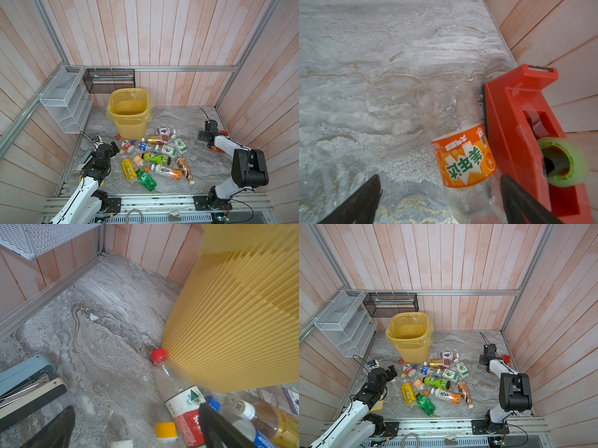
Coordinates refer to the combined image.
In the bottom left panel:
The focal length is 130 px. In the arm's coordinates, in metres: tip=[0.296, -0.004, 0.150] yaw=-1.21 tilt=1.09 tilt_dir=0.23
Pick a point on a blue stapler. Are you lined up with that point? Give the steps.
Blue stapler: at (5, 385)
Going straight down, the gripper lands at: (113, 423)
Offset right in the picture ≈ -0.153 m
Offset up in the picture ≈ 0.040 m
Picture right, in the arm's axes = (cos(yaw), sin(yaw)) = (cos(-1.21), sin(-1.21)) = (0.353, -0.936)
Picture up, in the arm's axes = (-sin(yaw), cos(yaw)) = (0.936, 0.353)
Move = offset right × picture right + offset up × picture up = -0.153 × (0.353, -0.936) + 0.040 × (0.936, 0.353) = (-0.017, 0.157) m
Target = tip + move = (0.296, -0.004) + (-0.017, 0.157) = (0.279, 0.153) m
Distance to move = √((-0.017)² + 0.157²) = 0.158 m
Lined up (within 0.02 m)? 0.158 ≥ 0.02, so no
